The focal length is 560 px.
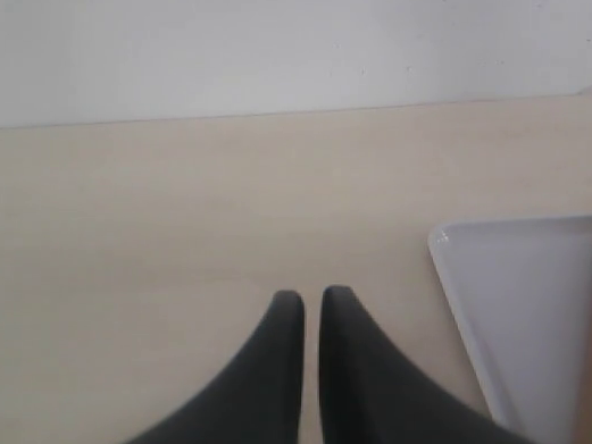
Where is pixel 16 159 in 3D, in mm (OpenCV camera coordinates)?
(-295, -66, 602)

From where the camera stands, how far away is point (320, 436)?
30.8cm

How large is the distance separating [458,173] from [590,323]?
0.223 metres

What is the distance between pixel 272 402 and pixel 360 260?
35.7 centimetres

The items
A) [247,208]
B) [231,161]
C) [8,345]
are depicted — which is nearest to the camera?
[8,345]

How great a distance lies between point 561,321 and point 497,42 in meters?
0.381

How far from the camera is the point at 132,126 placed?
65.8cm

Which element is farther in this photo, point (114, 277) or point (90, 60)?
point (90, 60)

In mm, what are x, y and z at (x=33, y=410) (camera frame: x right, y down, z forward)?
(-150, 108, 332)

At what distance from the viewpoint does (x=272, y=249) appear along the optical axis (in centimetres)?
44.5

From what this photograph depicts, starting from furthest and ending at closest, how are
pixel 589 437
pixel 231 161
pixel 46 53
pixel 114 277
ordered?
pixel 46 53 → pixel 231 161 → pixel 114 277 → pixel 589 437

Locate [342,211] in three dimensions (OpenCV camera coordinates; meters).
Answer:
(0.040, -0.009, 0.483)

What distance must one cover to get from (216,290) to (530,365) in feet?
0.701

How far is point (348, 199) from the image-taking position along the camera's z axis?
19.66 inches

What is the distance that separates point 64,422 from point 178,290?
0.117 metres

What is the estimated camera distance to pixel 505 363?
334 millimetres

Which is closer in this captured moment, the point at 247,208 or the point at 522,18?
the point at 247,208

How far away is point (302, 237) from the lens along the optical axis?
0.455 meters

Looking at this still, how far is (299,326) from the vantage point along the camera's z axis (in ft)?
0.330

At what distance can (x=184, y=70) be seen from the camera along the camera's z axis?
0.633m

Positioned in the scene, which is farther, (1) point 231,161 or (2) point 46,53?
(2) point 46,53

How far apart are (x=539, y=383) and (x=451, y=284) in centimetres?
9.0

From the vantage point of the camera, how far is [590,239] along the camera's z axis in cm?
42.8
